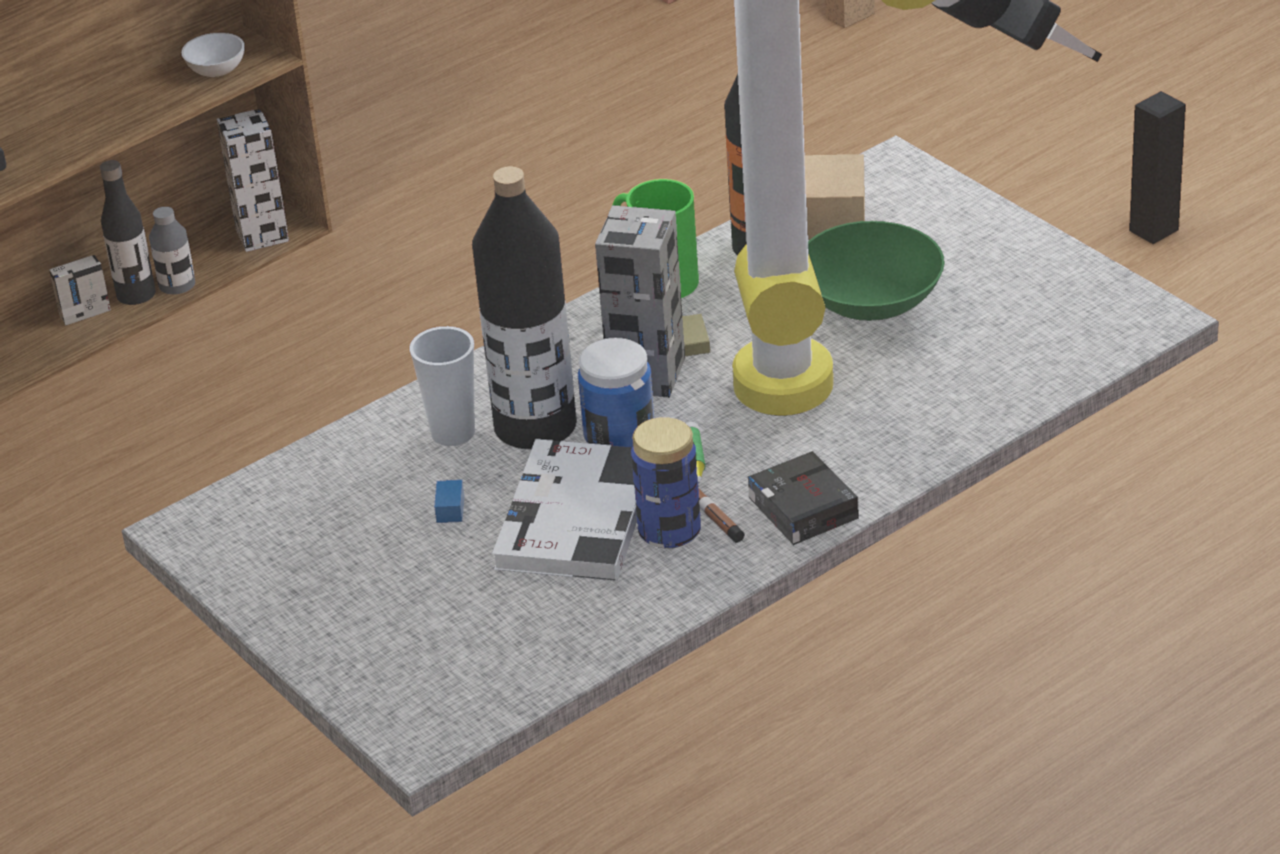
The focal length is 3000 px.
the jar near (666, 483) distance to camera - 2.92 m
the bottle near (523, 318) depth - 3.01 m
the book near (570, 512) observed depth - 3.00 m
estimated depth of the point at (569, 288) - 4.51 m
